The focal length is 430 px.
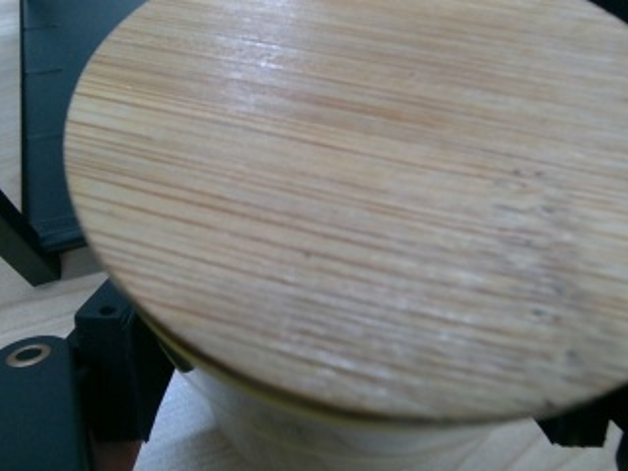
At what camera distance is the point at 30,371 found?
0.198 feet

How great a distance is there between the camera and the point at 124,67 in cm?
6.5

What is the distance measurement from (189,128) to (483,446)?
0.432 ft

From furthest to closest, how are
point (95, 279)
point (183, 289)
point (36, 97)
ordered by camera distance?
point (36, 97) → point (95, 279) → point (183, 289)

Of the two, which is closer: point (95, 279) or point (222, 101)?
point (222, 101)

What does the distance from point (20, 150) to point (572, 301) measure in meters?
0.212

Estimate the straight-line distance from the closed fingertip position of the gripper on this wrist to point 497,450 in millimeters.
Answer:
83

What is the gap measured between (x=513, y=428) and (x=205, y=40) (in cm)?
14.3

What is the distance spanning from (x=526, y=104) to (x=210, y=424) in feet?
0.393

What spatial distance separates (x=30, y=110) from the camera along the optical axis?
0.181 m

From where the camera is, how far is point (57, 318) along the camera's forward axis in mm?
143

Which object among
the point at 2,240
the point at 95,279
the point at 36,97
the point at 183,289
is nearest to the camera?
the point at 183,289

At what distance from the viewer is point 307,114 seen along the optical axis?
61 millimetres

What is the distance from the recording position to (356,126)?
6.0 centimetres

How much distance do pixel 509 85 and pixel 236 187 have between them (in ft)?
0.145

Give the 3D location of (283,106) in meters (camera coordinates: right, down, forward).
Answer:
(-0.005, -0.019, 0.062)

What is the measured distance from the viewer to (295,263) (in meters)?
0.050

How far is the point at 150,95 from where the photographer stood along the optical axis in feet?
0.204

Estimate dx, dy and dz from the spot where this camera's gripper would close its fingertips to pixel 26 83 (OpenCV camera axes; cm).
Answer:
(-13.8, -7.9, 7.7)

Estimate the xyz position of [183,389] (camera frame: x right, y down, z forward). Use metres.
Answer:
(-0.042, 0.050, 0.135)

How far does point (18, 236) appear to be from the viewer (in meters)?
0.126

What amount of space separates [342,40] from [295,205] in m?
0.033

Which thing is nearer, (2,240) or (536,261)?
(536,261)

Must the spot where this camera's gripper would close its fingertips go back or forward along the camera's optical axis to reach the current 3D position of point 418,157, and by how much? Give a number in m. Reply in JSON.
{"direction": "back", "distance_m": 0.056}

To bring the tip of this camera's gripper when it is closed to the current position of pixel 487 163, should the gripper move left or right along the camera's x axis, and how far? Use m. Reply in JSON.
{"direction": "right", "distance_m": 0.020}

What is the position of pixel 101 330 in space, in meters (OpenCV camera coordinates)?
(-0.034, 0.015, 0.067)

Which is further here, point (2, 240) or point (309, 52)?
point (2, 240)
